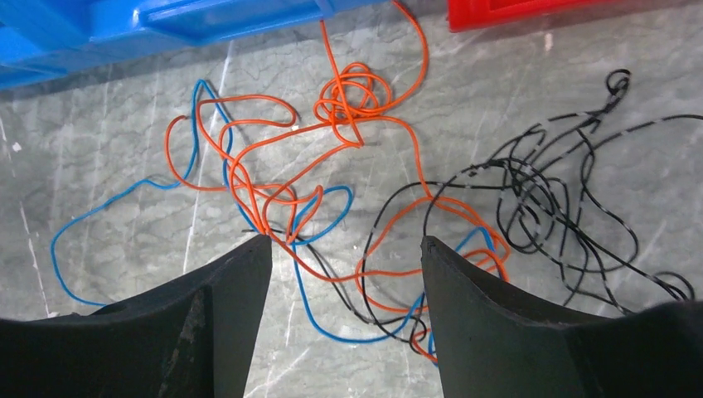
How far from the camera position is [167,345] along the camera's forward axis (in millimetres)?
69

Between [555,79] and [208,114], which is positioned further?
[208,114]

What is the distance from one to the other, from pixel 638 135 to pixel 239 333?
0.19 m

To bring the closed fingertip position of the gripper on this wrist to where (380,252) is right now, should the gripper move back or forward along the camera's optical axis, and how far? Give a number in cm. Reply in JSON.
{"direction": "forward", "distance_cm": 4.9}

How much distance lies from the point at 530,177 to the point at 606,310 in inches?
3.06

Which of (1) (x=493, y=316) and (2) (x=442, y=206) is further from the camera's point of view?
(2) (x=442, y=206)

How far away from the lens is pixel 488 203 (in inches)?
7.14

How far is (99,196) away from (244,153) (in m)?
0.11

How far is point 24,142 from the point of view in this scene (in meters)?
0.24

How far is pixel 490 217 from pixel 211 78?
16.9 centimetres

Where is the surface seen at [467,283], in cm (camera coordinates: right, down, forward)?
(2.8, 2.2, 9.0)

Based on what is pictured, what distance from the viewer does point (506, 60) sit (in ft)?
0.55

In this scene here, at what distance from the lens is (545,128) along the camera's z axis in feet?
0.56

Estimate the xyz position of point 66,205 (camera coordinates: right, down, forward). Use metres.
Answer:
(-0.198, 0.005, 0.241)

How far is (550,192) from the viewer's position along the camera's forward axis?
0.569 feet

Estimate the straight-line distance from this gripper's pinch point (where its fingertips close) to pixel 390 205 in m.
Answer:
0.05

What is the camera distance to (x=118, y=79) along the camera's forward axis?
0.704ft

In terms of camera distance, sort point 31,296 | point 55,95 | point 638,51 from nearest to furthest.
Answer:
point 638,51 < point 55,95 < point 31,296

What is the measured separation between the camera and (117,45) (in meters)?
0.16

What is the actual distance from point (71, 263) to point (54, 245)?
18mm

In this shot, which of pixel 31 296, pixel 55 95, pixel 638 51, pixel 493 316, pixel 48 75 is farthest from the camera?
pixel 31 296

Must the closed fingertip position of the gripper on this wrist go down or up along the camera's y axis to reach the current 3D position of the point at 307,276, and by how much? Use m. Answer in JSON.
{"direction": "down", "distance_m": 0.028}

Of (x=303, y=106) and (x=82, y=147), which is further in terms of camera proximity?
(x=82, y=147)

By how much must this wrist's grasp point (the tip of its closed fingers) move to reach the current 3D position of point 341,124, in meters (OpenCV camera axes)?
(-0.003, -0.056, 0.037)

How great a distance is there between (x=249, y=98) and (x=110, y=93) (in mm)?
94

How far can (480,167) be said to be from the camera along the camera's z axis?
0.588 ft

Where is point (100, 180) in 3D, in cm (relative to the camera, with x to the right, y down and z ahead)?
(-16.7, -1.1, 23.1)
